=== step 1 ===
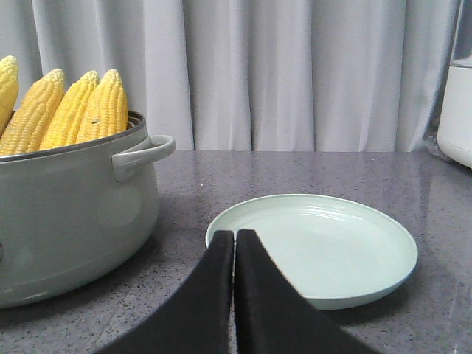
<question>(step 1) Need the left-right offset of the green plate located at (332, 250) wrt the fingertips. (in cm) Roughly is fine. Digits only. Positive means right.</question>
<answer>10</answer>
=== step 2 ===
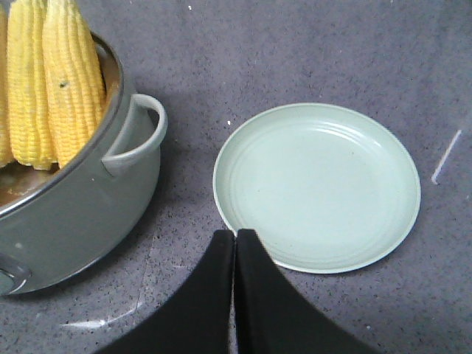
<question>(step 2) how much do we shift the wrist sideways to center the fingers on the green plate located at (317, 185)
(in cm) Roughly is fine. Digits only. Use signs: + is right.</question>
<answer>9</answer>
